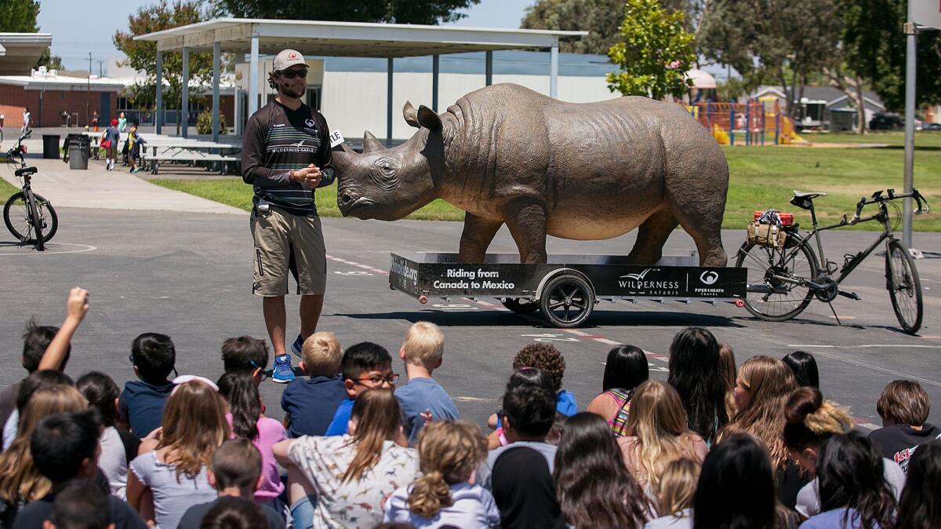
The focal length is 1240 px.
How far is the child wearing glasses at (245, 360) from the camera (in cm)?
663.7
